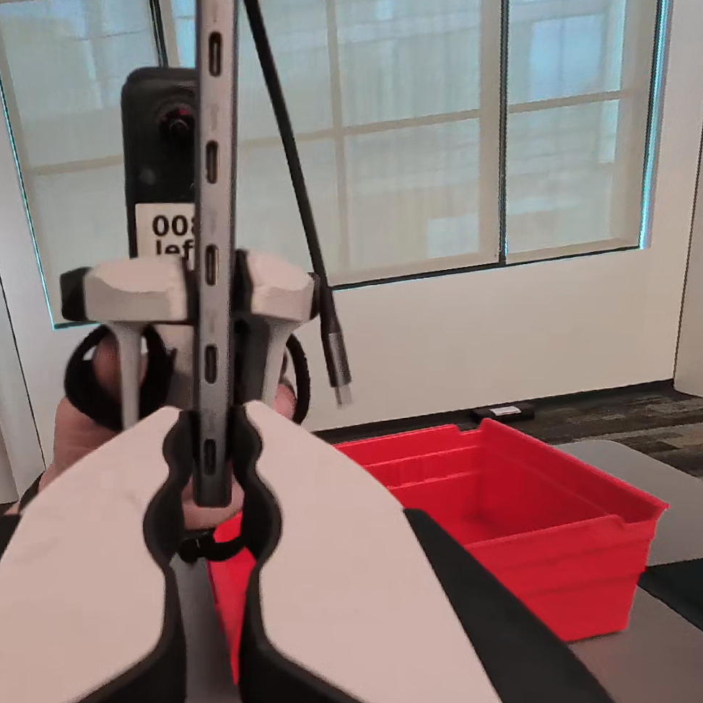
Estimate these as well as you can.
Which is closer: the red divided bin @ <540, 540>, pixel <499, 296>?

the red divided bin @ <540, 540>

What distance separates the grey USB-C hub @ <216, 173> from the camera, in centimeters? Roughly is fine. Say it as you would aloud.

thirteen centimetres

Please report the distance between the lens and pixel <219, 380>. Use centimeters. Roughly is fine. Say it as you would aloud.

thirteen centimetres

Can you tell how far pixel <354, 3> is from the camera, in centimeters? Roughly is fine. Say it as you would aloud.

two hundred ninety-one centimetres

